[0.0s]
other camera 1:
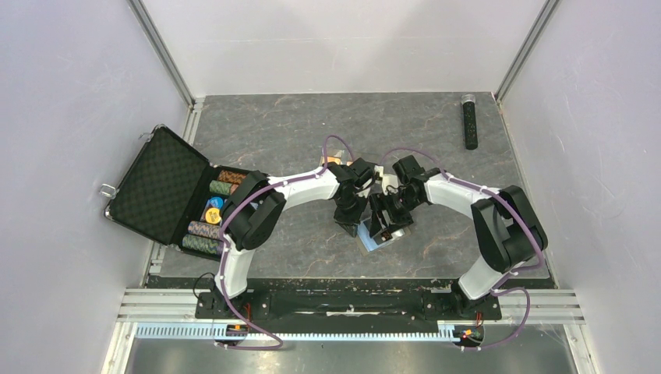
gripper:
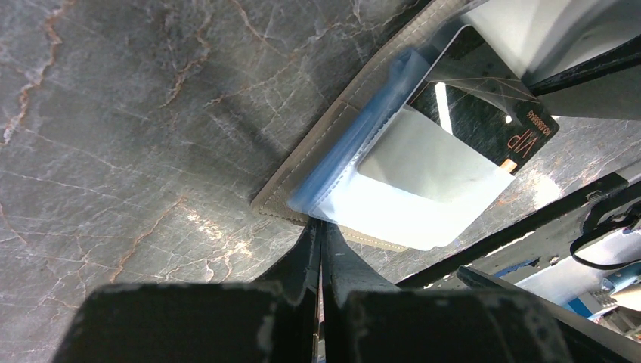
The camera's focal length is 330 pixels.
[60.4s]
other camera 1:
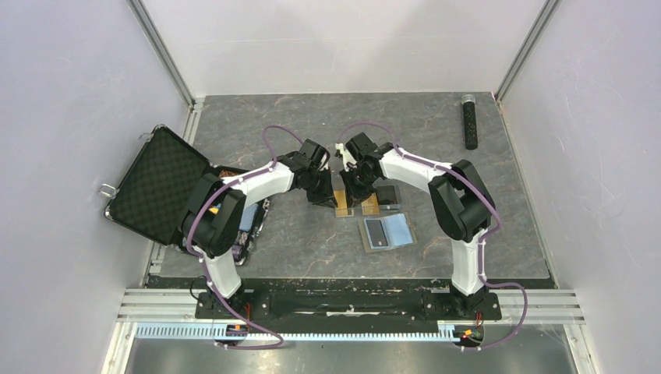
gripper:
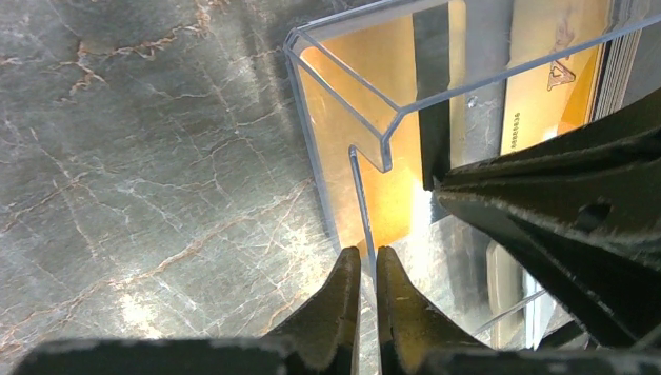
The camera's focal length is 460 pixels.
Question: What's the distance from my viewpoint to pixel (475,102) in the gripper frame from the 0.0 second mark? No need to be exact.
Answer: 0.11 metres.

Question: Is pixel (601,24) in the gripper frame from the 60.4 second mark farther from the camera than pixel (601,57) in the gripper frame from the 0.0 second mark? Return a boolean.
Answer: True

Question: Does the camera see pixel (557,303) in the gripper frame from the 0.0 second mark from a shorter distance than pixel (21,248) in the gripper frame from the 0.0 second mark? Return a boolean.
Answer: False

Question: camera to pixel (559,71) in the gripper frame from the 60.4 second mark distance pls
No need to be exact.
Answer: 0.18 metres.

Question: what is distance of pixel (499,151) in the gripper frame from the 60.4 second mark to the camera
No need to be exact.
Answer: 0.20 metres.

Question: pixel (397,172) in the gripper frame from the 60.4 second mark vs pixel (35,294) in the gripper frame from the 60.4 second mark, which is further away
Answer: Pixel (397,172) in the gripper frame from the 60.4 second mark.

